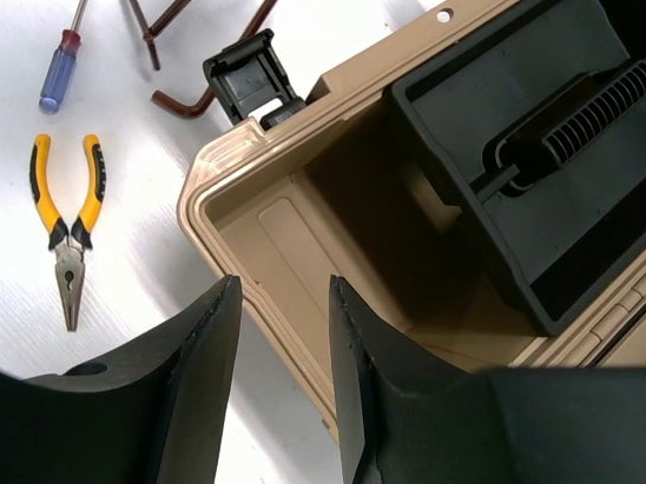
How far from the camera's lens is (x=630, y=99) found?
34.9 cm

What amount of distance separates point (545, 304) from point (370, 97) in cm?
19.5

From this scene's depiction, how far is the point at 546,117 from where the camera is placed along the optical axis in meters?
0.357

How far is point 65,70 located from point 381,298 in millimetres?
356

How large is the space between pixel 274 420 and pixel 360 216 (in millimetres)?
210

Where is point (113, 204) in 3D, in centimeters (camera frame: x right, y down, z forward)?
(-18.3, -3.3, 39.5)

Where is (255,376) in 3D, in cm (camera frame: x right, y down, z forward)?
(-6.2, 12.2, 41.9)

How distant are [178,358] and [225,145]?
0.636ft

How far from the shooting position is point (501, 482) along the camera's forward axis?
0.033 metres

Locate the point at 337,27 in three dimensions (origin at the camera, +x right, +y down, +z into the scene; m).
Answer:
(0.015, -0.223, 0.475)

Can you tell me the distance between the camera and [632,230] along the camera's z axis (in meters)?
0.360

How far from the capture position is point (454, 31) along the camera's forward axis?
30.7 centimetres

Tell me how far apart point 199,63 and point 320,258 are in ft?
0.717

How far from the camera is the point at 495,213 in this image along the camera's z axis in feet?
1.199

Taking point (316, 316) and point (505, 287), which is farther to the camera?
point (316, 316)

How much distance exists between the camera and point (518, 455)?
0.031m

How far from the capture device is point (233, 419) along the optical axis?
0.410m

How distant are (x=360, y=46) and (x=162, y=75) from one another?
0.205m

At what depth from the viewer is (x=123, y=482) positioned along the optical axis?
0.060 meters

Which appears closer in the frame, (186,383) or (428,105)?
(186,383)

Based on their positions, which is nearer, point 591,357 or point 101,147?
point 591,357

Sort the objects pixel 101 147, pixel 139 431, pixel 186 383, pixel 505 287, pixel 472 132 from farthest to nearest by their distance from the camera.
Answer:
pixel 101 147
pixel 472 132
pixel 505 287
pixel 186 383
pixel 139 431

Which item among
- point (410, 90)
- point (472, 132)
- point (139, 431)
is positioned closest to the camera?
point (139, 431)
